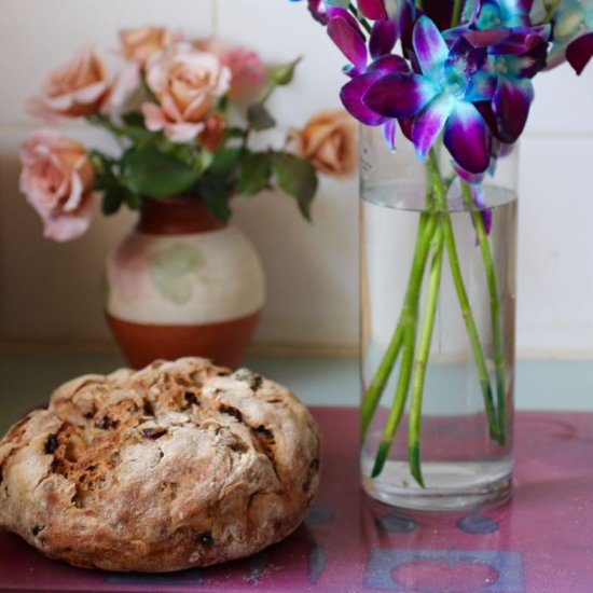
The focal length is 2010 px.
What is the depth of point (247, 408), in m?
1.25
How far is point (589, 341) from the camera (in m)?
1.62
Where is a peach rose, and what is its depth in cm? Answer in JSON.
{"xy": [57, 183], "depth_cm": 148.2}
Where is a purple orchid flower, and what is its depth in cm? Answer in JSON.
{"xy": [439, 97], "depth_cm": 117.5}
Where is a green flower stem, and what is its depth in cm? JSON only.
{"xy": [465, 301], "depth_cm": 127.2}
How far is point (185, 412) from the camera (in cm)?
125.8
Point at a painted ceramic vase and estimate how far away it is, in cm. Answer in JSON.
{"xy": [183, 286], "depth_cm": 149.6}
